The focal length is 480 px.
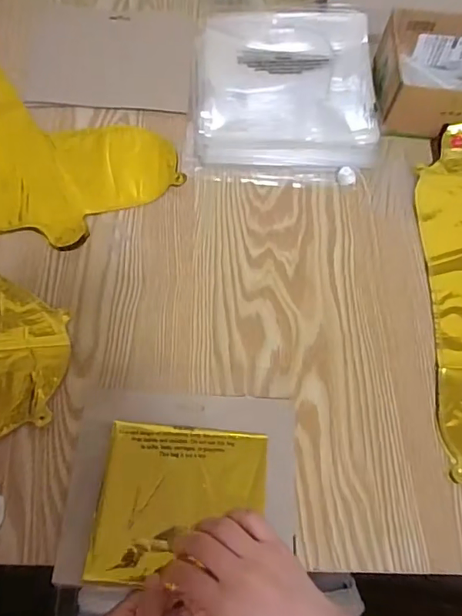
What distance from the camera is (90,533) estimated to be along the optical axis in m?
0.381

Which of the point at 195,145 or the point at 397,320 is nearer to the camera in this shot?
the point at 397,320

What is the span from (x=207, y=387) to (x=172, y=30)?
0.491 meters

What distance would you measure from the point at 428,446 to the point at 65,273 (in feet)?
1.283

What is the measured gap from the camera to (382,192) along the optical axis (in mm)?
575

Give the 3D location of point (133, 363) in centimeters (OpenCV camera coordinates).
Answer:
(-9.4, 5.5, 45.7)

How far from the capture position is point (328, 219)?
55.4 cm

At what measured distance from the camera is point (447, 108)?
23.03 inches

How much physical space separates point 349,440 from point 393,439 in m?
0.042

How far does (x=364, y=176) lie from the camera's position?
58.1 centimetres

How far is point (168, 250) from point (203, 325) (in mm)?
93

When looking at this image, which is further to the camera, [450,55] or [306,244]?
[450,55]

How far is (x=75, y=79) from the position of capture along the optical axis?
60.9 centimetres

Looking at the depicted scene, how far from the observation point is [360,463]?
0.439 meters

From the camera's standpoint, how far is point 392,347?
19.37 inches

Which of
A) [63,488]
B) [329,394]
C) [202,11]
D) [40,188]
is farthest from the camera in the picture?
[202,11]

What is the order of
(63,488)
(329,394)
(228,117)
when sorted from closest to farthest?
(63,488) < (329,394) < (228,117)

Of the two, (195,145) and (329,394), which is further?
(195,145)

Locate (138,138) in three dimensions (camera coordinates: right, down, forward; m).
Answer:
(-0.110, -0.197, 0.577)

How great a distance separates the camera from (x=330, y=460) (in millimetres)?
435

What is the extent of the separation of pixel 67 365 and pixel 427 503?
0.350 meters

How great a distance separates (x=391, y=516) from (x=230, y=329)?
22.2 cm

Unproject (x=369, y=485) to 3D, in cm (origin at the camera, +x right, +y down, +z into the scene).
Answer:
(12.3, 15.9, 43.0)
